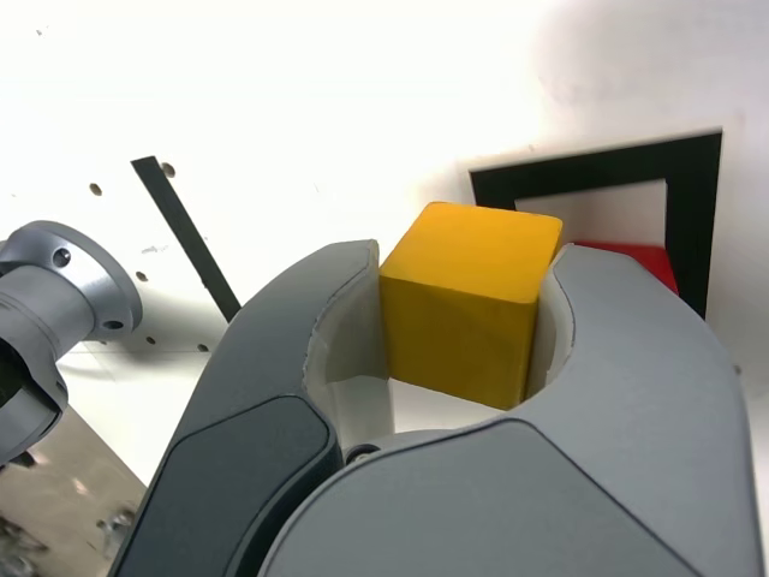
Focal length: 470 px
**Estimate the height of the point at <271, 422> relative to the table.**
Approx. 16.9 centimeters

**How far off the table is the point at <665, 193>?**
Approx. 0.0 centimeters

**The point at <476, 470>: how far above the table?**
Approx. 17.2 centimeters

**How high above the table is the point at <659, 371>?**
Approx. 15.0 centimeters

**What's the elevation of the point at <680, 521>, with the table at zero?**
Approx. 17.4 centimeters

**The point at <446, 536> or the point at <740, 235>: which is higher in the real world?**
The point at <446, 536>

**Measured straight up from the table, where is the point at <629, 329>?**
Approx. 14.1 centimeters

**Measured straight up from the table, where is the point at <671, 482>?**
Approx. 16.9 centimeters

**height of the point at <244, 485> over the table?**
Approx. 17.9 centimeters

